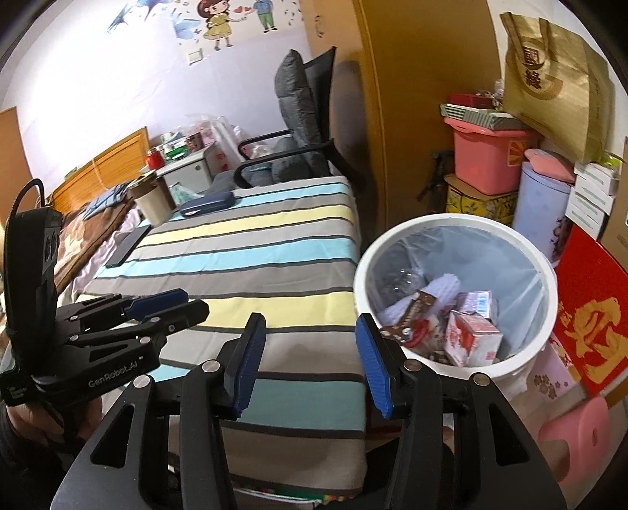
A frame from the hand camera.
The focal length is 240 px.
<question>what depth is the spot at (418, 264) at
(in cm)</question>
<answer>Around 33.5cm.</answer>
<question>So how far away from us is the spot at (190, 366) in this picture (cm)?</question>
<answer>Around 21.6cm.</answer>
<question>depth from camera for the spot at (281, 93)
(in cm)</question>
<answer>Around 60.8cm.</answer>
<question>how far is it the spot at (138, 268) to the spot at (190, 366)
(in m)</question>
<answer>Around 0.294m.</answer>
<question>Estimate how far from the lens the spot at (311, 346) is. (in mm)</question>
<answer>Around 217mm.</answer>
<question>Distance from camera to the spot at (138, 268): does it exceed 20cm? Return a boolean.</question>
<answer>True</answer>
